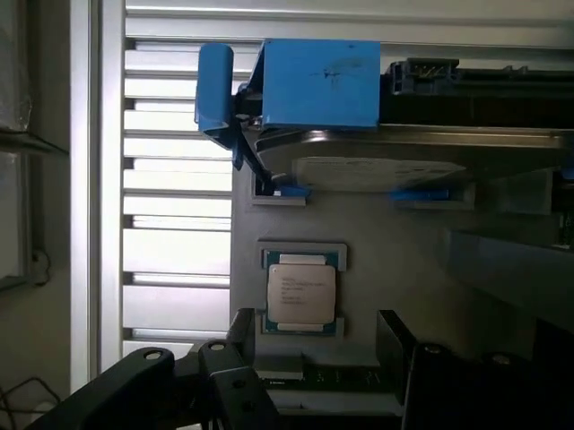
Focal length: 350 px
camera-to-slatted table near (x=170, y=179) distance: 24.0 cm
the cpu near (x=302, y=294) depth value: 22.1 cm
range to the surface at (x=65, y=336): 110.3 cm
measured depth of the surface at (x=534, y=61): 23.0 cm
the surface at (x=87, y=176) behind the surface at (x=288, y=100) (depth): 16.0 cm
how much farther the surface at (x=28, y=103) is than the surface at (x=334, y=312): 75.9 cm
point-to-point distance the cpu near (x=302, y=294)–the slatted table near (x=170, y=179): 11.7 cm
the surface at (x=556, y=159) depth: 10.3 cm
